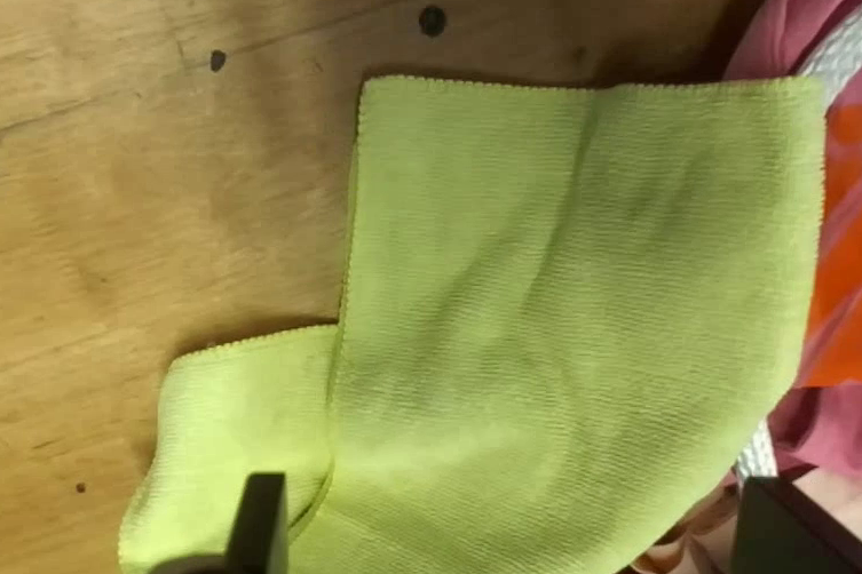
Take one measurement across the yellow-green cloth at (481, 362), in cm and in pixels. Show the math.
Real size ≈ 20.0 cm
Edge pixels: (175, 361), (797, 364)
Apparent size = √((797 − 175)² + (364 − 361)²) = 622 px
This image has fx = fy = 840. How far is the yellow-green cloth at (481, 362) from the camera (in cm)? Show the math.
Depth = focal length × real size ÷ apparent size = 840 × 20.0 ÷ 622 = 27.0 cm
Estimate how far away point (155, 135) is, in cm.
28.2
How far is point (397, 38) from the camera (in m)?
0.269
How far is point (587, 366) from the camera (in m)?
0.271
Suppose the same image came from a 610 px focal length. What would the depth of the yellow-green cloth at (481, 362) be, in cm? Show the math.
Depth = focal length × real size ÷ apparent size = 610 × 20.0 ÷ 622 = 19.6 cm
